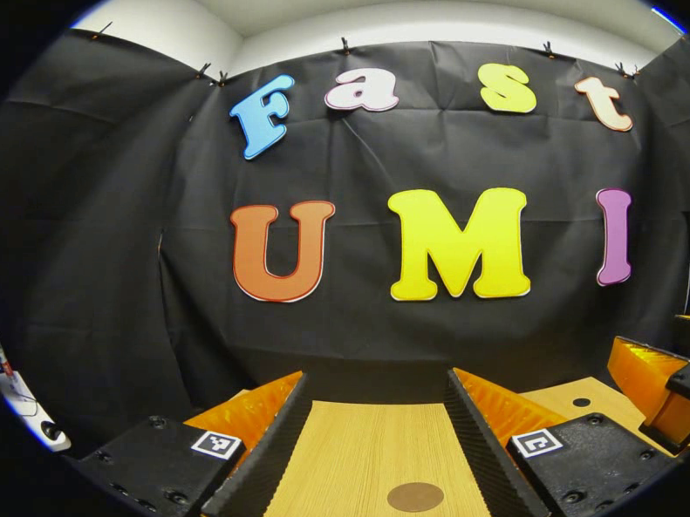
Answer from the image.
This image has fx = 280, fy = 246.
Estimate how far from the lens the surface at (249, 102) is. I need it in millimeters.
Roughly 775 mm.
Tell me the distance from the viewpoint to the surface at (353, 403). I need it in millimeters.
Roughly 642 mm.
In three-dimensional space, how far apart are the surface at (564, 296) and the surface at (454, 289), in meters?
Roughly 0.298 m.
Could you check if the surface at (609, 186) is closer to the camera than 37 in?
Yes.
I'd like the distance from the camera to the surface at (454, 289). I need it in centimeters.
Roughly 61.5 cm.
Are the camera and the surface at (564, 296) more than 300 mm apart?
Yes.
